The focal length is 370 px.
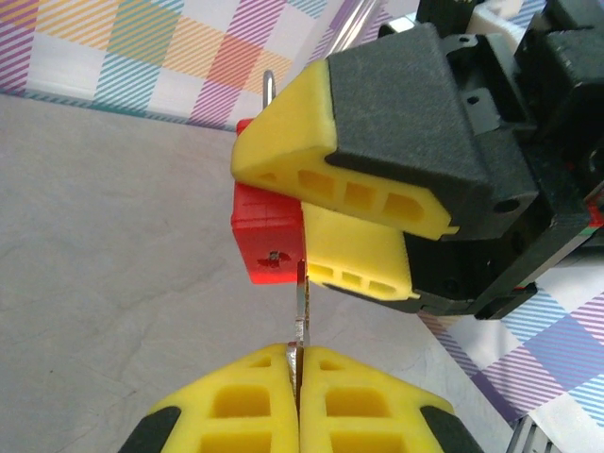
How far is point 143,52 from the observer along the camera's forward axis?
1.863 feet

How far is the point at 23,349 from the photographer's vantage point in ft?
0.923

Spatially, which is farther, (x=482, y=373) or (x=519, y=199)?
(x=482, y=373)

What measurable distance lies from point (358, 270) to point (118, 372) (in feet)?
0.871

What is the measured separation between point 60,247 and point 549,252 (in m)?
0.398

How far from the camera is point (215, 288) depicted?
17.08 inches

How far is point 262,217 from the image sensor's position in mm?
104

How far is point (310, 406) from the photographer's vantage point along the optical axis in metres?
0.064

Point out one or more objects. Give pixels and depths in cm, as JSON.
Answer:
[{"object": "dark keyhole", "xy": [274, 255], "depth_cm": 11.7}]

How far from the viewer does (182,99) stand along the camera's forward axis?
66.9 centimetres

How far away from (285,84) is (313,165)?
761 mm

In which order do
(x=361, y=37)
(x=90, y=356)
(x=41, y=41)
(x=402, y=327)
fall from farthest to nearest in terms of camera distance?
(x=361, y=37) → (x=402, y=327) → (x=41, y=41) → (x=90, y=356)

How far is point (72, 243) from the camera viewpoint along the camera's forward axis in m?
0.370

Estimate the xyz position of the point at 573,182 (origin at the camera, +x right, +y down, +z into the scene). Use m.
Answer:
(0.066, -0.011, 0.088)

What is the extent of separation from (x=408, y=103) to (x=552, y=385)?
2.238 feet

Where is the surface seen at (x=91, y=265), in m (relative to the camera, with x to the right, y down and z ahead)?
(-0.204, 0.038, 0.365)

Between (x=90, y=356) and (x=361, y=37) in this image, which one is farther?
(x=361, y=37)

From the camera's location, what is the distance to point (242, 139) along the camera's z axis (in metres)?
0.111
